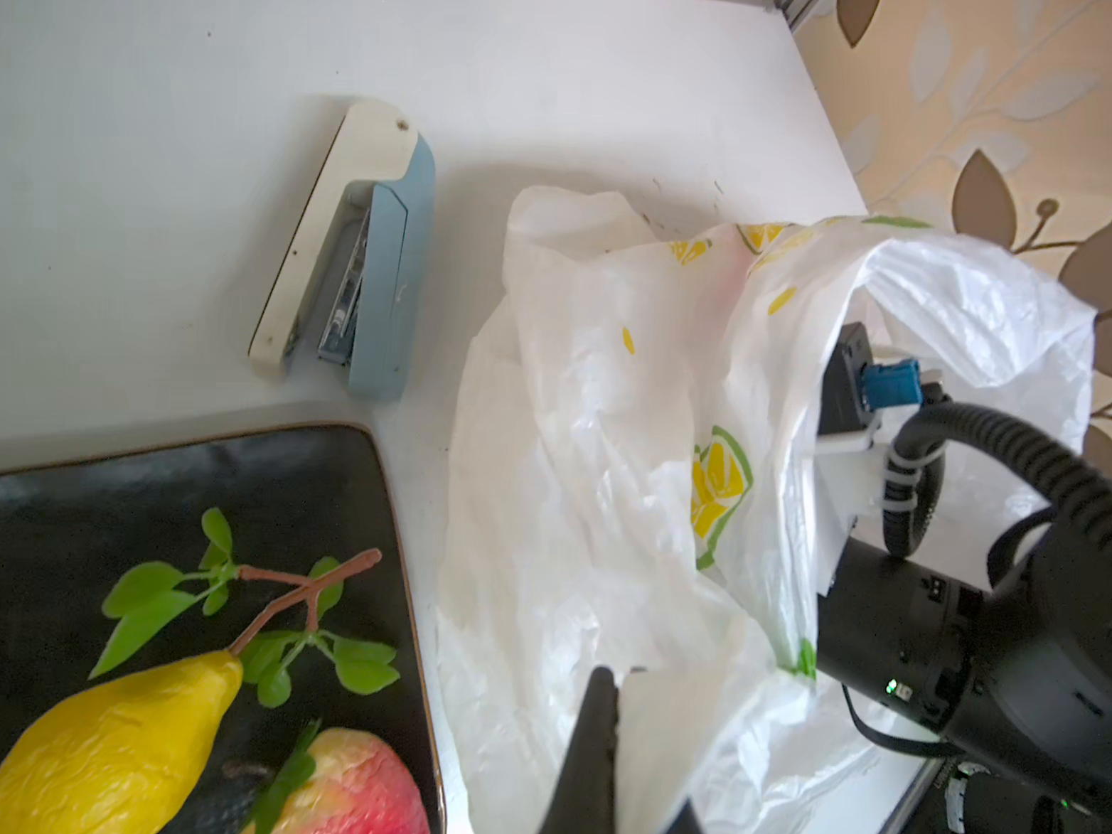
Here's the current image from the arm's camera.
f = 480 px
Q1. From end to end, how long is the stapler?
[1] 13.8 cm [2] 27.0 cm [3] 7.1 cm [4] 52.7 cm
A1. 1

Q2. Which is nearer to us in this shot, the dark square plate or the yellow pear?
[1] the dark square plate [2] the yellow pear
A2. 2

Q3. How far does the camera sit from the stapler?
[1] 24.8 cm [2] 11.2 cm [3] 16.7 cm [4] 36.8 cm
A3. 1

